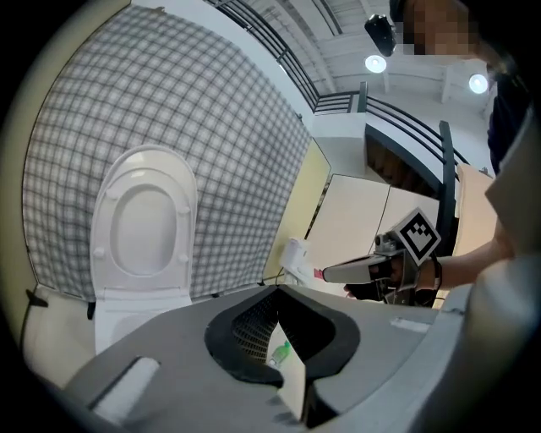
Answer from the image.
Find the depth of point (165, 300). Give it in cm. It's about 34.5 centimetres away.
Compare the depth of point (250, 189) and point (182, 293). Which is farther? It's point (250, 189).
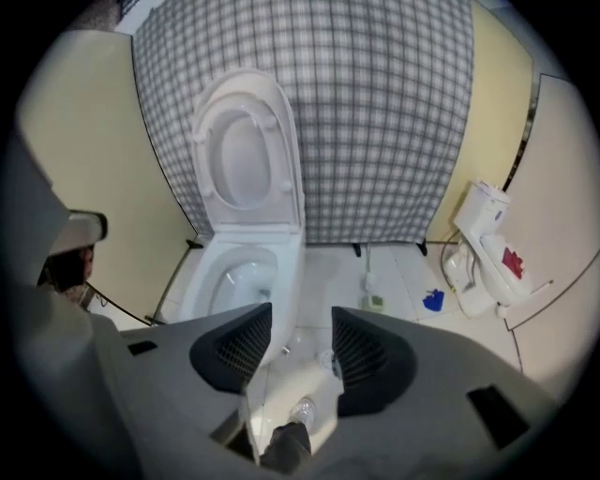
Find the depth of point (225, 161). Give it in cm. It's about 44.4 centimetres away.
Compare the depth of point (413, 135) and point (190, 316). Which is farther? It's point (413, 135).
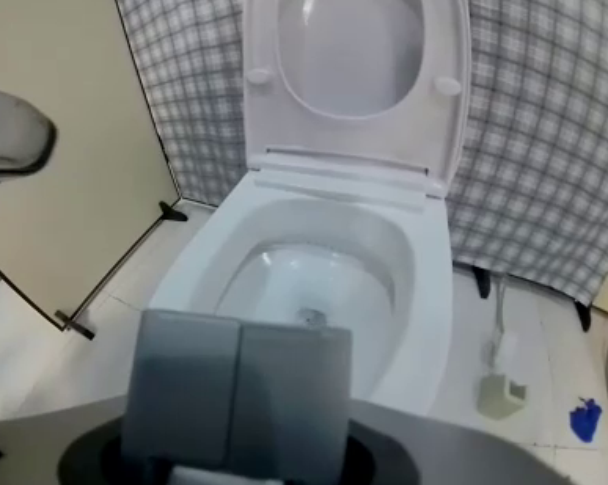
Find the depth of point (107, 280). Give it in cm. It's about 74.9 centimetres away.
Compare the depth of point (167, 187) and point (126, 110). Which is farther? It's point (167, 187).
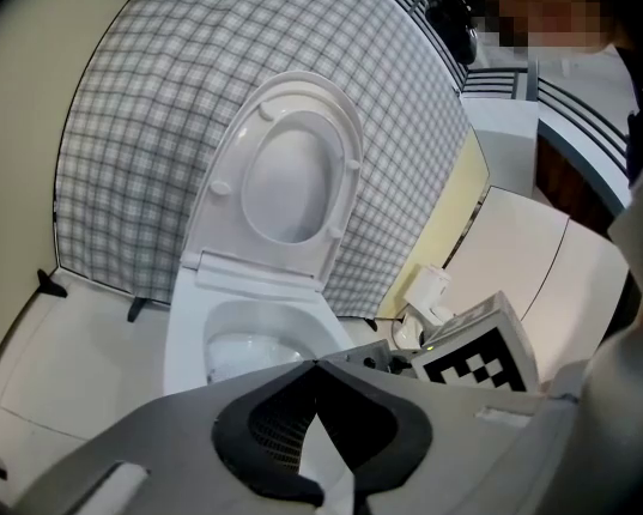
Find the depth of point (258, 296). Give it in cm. It's about 37.7 centimetres away.
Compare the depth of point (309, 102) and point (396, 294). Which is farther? It's point (396, 294).
